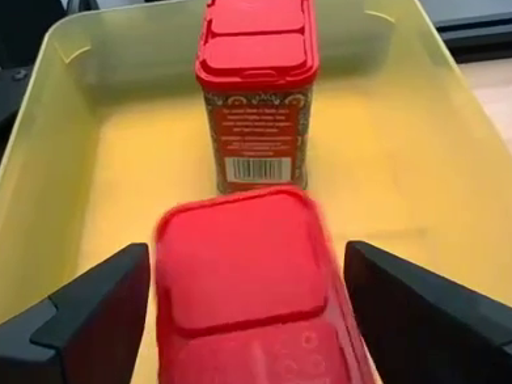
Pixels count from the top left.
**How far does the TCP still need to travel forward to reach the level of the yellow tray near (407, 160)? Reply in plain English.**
Roughly 11.9 cm.

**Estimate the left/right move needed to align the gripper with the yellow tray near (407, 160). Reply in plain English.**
Probably 9.9 cm to the right.

